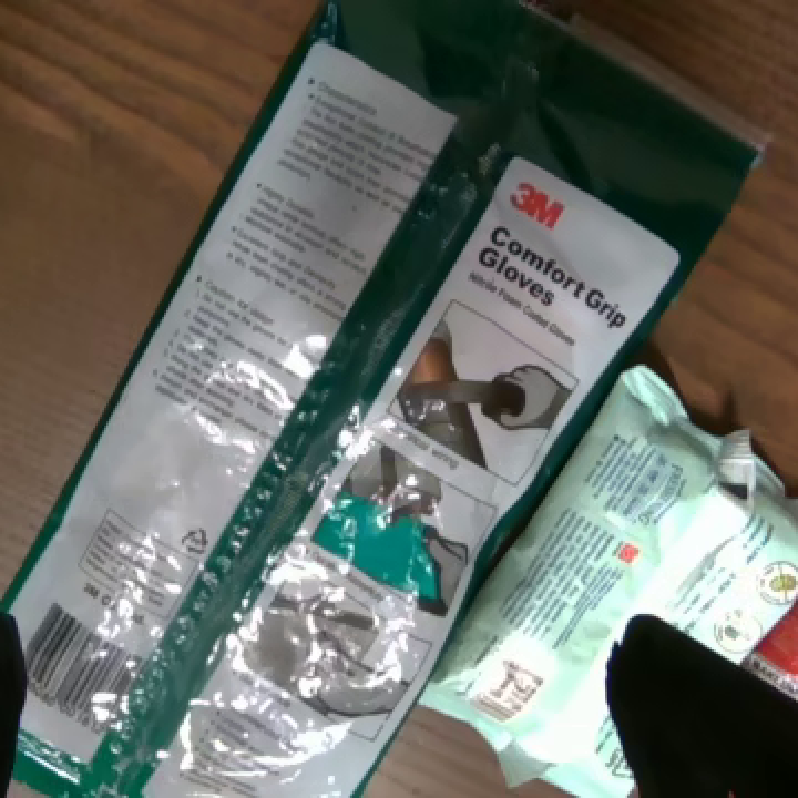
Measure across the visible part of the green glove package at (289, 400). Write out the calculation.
Actual span ≈ 12.8 cm
Endpoints: (155, 318), (505, 533)
Apparent span = √((505 − 155)² + (533 − 318)²) = 411 px
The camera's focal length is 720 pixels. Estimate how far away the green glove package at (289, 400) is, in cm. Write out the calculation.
Depth = focal length × actual span / apparent span = 720 × 12.8 / 411 = 22.4 cm
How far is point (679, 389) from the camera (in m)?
0.231
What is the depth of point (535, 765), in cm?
23.2
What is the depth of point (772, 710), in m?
0.067
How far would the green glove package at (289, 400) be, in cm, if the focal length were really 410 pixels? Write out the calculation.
Depth = focal length × actual span / apparent span = 410 × 12.8 / 411 = 12.8 cm
